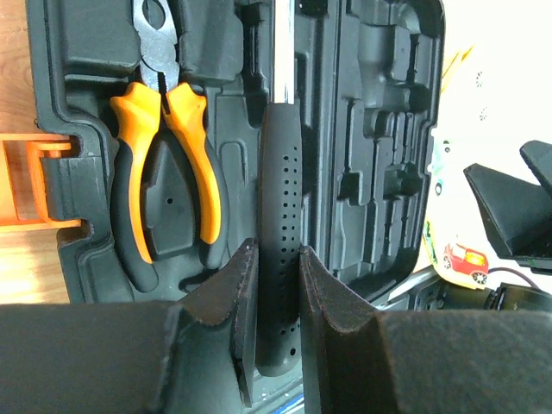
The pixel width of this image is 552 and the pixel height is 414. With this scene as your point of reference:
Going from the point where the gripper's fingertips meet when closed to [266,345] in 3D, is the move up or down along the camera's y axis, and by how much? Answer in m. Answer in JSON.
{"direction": "down", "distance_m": 0.033}

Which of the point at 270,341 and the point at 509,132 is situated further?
the point at 509,132

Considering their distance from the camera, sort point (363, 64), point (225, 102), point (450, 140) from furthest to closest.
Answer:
point (450, 140)
point (363, 64)
point (225, 102)

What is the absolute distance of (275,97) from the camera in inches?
5.39

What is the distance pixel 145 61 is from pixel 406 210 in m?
0.262

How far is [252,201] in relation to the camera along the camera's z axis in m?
0.210

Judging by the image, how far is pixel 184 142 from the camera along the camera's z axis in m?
0.157

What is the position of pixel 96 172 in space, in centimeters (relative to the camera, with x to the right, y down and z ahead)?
(-6.9, -1.4, 12.4)

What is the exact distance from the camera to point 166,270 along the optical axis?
176 mm

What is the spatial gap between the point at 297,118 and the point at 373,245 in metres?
0.181

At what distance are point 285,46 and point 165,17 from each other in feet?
0.174

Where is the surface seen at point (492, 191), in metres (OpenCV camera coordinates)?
(0.169, -0.015, 0.266)

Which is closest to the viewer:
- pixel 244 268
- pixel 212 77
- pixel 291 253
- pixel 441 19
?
pixel 244 268

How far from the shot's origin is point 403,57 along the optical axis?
0.863 ft

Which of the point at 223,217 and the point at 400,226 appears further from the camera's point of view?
the point at 400,226

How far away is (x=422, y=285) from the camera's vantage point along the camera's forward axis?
0.442 metres

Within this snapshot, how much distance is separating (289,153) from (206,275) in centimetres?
9.4

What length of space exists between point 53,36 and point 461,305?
51.0 cm

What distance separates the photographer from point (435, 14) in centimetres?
27.6

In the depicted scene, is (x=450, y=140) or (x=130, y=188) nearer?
(x=130, y=188)

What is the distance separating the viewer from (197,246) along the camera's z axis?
17.7cm

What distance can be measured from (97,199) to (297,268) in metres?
0.081

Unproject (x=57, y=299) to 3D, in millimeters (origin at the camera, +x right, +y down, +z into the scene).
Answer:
(-103, 41, 152)

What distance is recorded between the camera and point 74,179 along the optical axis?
0.120 meters

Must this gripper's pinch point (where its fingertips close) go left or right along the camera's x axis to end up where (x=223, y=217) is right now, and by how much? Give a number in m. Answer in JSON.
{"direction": "left", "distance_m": 0.029}

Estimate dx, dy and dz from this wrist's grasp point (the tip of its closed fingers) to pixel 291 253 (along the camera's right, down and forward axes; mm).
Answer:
(5, -2, -18)

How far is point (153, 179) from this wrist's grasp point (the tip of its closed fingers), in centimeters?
6.6
